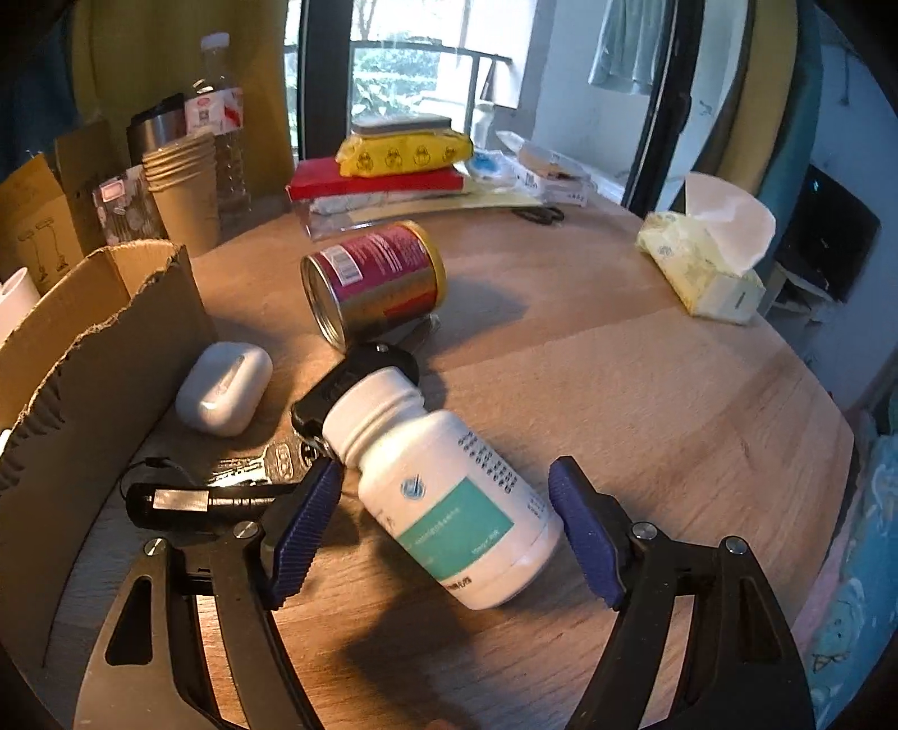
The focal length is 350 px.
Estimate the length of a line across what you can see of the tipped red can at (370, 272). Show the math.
True span ≈ 5.0 cm
Edges: (356, 236), (393, 328)
Span in the image = √((393 − 356)² + (328 − 236)²) = 99 px
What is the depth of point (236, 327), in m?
0.19
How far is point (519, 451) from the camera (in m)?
0.15
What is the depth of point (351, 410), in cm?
10.3
